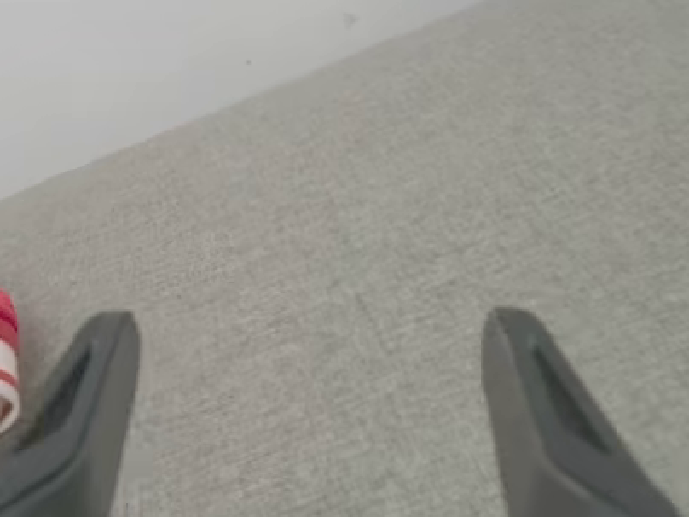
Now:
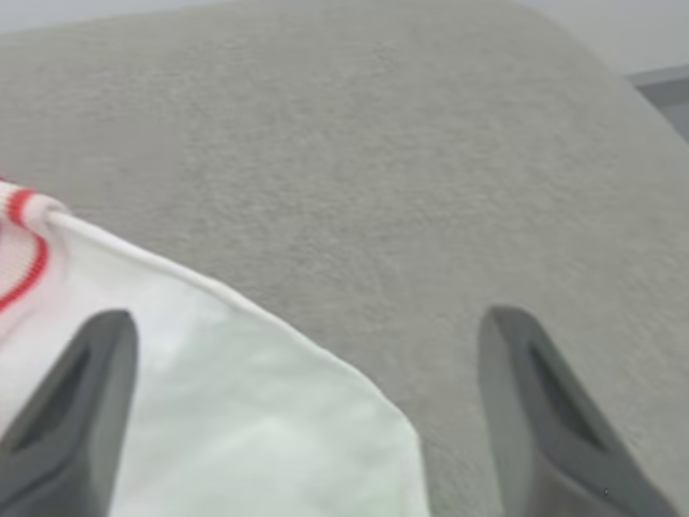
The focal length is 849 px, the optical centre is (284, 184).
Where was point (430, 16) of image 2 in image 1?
out of view
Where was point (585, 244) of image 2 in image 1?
out of view
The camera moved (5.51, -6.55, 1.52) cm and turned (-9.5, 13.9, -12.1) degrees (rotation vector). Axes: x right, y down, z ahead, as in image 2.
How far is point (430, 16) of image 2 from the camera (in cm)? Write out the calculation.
Same point in image 1: out of view, so can't triangulate
Estimated depth ≈ 38.8 cm
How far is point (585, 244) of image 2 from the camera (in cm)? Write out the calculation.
Same point in image 1: out of view, so can't triangulate
Estimated depth ≈ 28.1 cm
